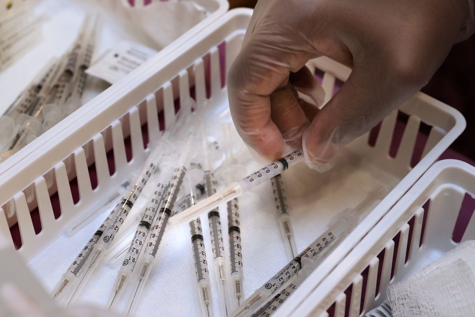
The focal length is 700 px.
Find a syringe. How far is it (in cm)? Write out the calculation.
Pixel: (232, 220)
Edge pixels: (230, 123), (237, 308)
Span in pixels = √((237 - 230)² + (308 - 123)²) = 185 px
Physical span ≈ 10.8 cm
Distance = focal length × physical span / span in pixels = 700 × 10.8 / 185 = 40.9 cm
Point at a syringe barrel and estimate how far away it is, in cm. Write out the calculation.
Pixel: (128, 201)
Edge pixels: (102, 246), (157, 149)
Span in pixels = √((157 - 102)² + (246 - 149)²) = 112 px
Physical span ≈ 6.6 cm
Distance = focal length × physical span / span in pixels = 700 × 6.6 / 112 = 41.2 cm
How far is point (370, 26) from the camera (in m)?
0.344
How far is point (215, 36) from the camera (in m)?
0.460
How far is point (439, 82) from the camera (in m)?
0.500
